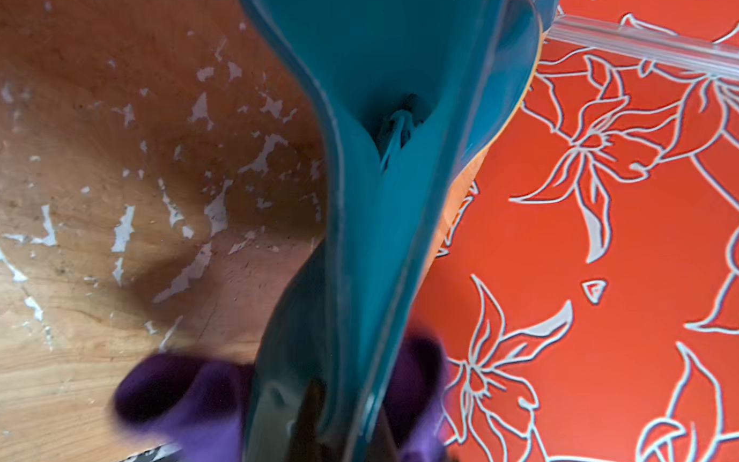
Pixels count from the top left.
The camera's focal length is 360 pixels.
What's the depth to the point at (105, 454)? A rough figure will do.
~8 inches
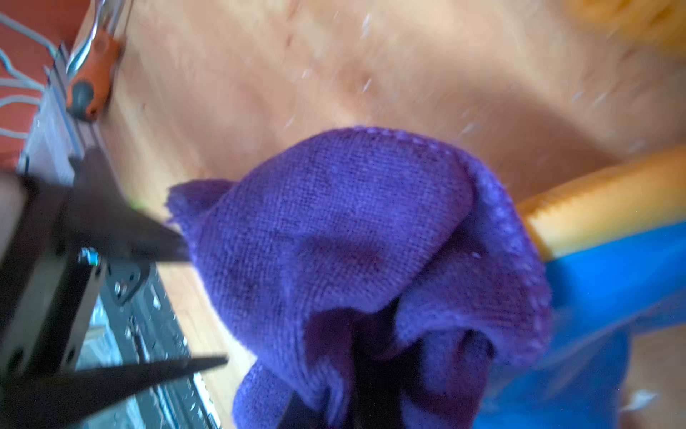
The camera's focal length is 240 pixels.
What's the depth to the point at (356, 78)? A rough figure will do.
~7 inches
